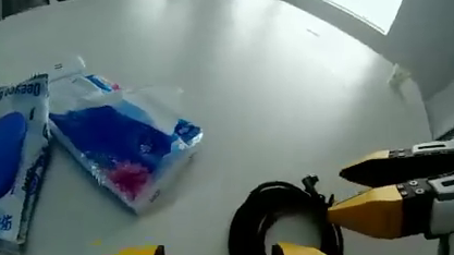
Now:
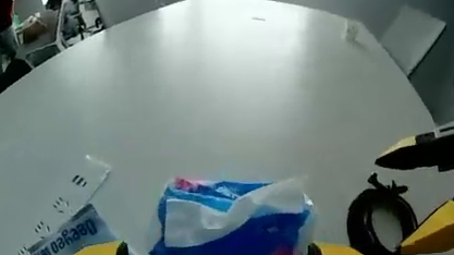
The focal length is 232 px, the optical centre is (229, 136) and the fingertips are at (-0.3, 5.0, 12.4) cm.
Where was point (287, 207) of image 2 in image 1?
[158, 123]
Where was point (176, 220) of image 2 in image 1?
[75, 91]
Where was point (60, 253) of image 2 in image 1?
[7, 97]
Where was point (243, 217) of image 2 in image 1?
[106, 102]
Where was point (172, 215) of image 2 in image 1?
[76, 86]
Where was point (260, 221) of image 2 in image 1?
[132, 128]
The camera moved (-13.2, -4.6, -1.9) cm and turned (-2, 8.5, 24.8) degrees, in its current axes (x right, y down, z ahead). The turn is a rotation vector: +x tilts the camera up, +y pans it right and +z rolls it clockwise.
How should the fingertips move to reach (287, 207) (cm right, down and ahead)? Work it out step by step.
In image 1: (158, 123)
Lens distortion: small
With the camera's turn undone = (158, 123) rotated by (2, -8.5, -24.8) degrees = (119, 155)
Shift in x = 119 - 287 = -168 px
Pixels from centre = 119 - 229 = -110 px
Depth = (focal length * move right - pixels from centre * move ahead) / shift = (232 * (-13.2) - (-110) * (-1.9)) / (-168) = (-3062.4 - 209) / (-168) = -3271.4 / (-168) = 19.5 cm
Right of the camera ≈ 5.2 cm
Down from the camera ≈ 6.3 cm
From the fingertips = (right, down, depth) - fingertips = (5.2, 6.3, 19.5) - (-0.3, 5.0, 12.4) = (5.5, 1.3, 7.1) cm
If I closed now, would that point be between the fingertips? no
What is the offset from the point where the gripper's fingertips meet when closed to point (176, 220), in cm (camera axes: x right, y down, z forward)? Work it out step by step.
In image 1: (75, 91)
Lens distortion: too large to triangulate
Depth ≈ 17.4 cm
Right of the camera ≈ -4.3 cm
Down from the camera ≈ 6.7 cm
From the fingertips = (right, down, depth) - fingertips = (-4.3, 6.7, 17.4) - (-0.3, 5.0, 12.4) = (-4.0, 1.7, 5.0) cm
If I closed now, would that point be between the fingertips? no
